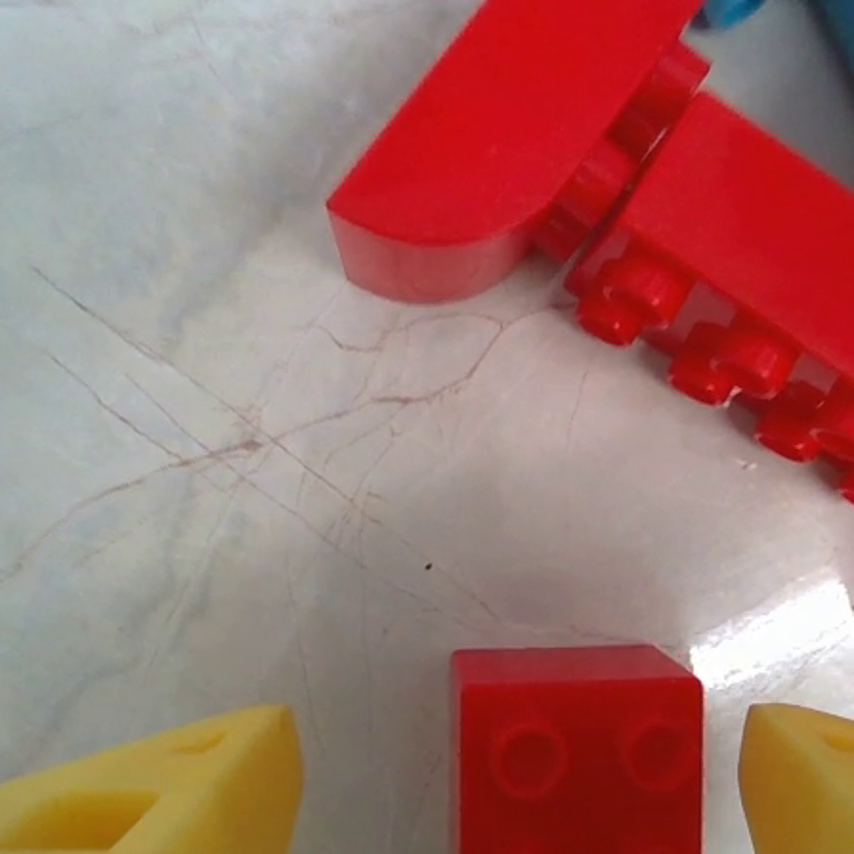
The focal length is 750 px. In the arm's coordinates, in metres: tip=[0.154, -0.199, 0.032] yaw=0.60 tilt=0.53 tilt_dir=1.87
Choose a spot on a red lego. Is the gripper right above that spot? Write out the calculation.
Red lego: pixel (577, 772)
Spot straight below the gripper: (520, 745)
Gap right in the image ≈ 0.006 m
Gap up in the image ≈ -0.003 m
Image right, in the arm's axes = (cos(yaw), sin(yaw)) = (cos(0.60), sin(0.60)) = (0.825, 0.565)
Image up, in the arm's axes = (-sin(yaw), cos(yaw)) = (-0.565, 0.825)
Move = gap right × image right + gap up × image up = 0.006 × (0.825, 0.565) + (-0.003) × (-0.565, 0.825) = (0.007, 0.001) m
New position = tip + move = (0.154, -0.199) + (0.007, 0.001) = (0.161, -0.198) m
Distance to move = √(0.007² + 0.001²) = 0.007 m
Lined up (within 0.02 m)? 0.007 < 0.02, so yes
